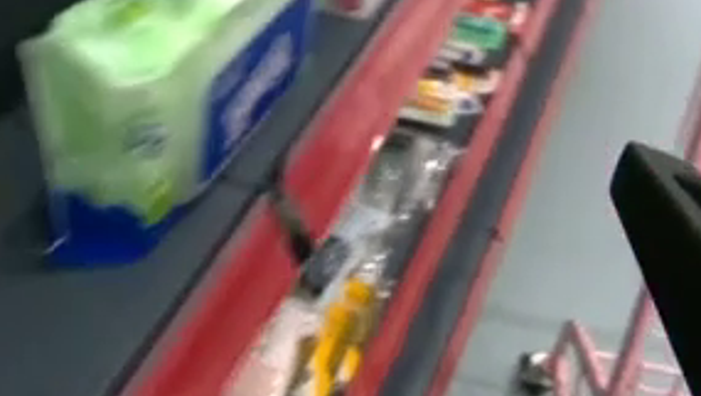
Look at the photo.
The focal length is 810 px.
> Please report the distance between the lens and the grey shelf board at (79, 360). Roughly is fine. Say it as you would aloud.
two hundred eighty-seven millimetres
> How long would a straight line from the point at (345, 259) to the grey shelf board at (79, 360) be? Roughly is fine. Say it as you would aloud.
four hundred ninety-four millimetres
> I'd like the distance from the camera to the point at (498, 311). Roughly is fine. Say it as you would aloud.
one thousand four hundred seventy-seven millimetres
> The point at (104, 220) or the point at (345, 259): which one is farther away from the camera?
the point at (345, 259)
